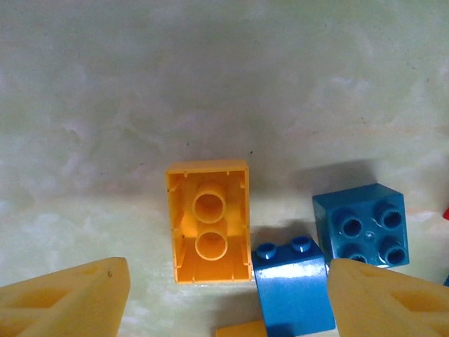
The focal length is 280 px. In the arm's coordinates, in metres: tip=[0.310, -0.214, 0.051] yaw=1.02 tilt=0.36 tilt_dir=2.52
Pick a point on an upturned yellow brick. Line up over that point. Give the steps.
Upturned yellow brick: at (209, 221)
Spot straight below the gripper: (226, 232)
Gap right in the image ≈ -0.008 m
Gap up in the image ≈ 0.007 m
Image right, in the arm's axes = (cos(yaw), sin(yaw)) = (cos(1.02), sin(1.02)) = (0.523, 0.852)
Image up, in the arm's axes = (-sin(yaw), cos(yaw)) = (-0.852, 0.523)
Move = gap right × image right + gap up × image up = -0.008 × (0.523, 0.852) + 0.007 × (-0.852, 0.523) = (-0.010, -0.003) m
Goal = tip + move = (0.310, -0.214) + (-0.010, -0.003) = (0.300, -0.217) m
Length of the move = √((-0.010)² + (-0.003)²) = 0.010 m
Already lined up (within 0.02 m)? 0.010 < 0.02, so yes
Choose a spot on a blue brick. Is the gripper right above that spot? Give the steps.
Blue brick: at (291, 281)
Spot straight below the gripper: (226, 232)
Gap right in the image ≈ 0.028 m
Gap up in the image ≈ -0.023 m
Image right, in the arm's axes = (cos(yaw), sin(yaw)) = (cos(1.02), sin(1.02)) = (0.523, 0.852)
Image up, in the arm's axes = (-sin(yaw), cos(yaw)) = (-0.852, 0.523)
Move = gap right × image right + gap up × image up = 0.028 × (0.523, 0.852) + (-0.023) × (-0.852, 0.523) = (0.034, 0.012) m
Goal = tip + move = (0.310, -0.214) + (0.034, 0.012) = (0.344, -0.202) m
Length of the move = √(0.034² + 0.012²) = 0.036 m
Lined up (within 0.02 m)? 0.036 ≥ 0.02, so no
